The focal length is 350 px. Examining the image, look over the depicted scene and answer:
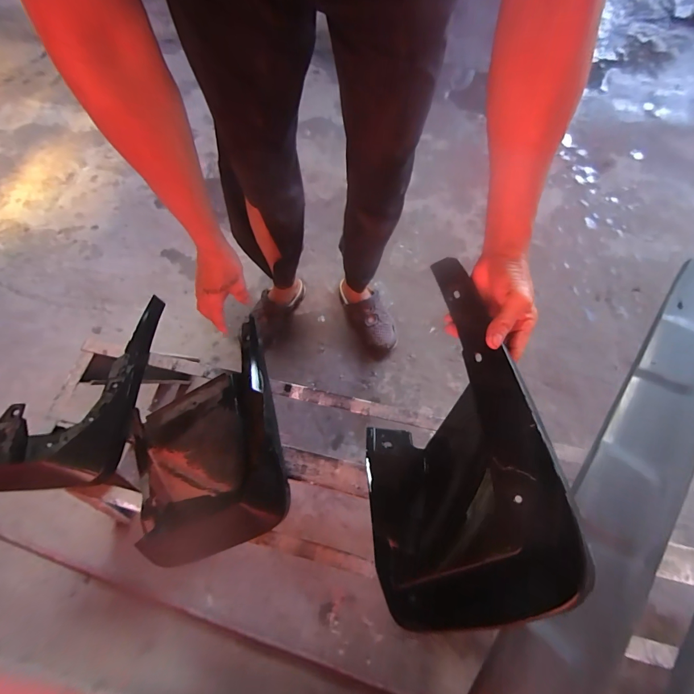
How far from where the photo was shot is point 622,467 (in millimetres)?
538

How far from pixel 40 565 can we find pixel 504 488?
1070 mm

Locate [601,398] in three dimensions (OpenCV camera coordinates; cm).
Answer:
(67.3, 13.6, 91.8)

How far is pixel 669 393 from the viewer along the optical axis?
1.859 feet

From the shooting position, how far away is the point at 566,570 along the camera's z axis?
359 millimetres

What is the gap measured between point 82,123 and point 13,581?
1.56m

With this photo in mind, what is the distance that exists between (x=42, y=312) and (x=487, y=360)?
1.34 meters

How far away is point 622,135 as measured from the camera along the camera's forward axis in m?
1.33

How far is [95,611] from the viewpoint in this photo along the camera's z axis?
785mm

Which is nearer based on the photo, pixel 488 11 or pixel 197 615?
pixel 197 615

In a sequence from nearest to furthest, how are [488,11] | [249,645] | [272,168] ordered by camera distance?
[272,168], [249,645], [488,11]

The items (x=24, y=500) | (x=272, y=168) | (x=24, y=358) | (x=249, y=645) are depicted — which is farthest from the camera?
(x=24, y=358)

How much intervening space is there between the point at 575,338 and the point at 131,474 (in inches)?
48.24

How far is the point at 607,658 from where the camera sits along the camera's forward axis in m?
0.45

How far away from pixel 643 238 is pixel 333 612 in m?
1.38

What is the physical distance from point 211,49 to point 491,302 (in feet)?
1.73

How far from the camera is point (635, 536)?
0.50 metres

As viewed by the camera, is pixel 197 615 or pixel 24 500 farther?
pixel 24 500

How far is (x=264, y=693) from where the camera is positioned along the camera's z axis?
72.1cm

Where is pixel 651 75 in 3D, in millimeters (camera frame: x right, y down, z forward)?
(1215, -1083, 1388)

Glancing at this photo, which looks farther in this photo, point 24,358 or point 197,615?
point 24,358

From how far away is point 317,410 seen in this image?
3.125ft

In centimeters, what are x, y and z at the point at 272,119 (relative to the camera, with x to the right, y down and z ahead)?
(-11.9, -36.4, 55.7)
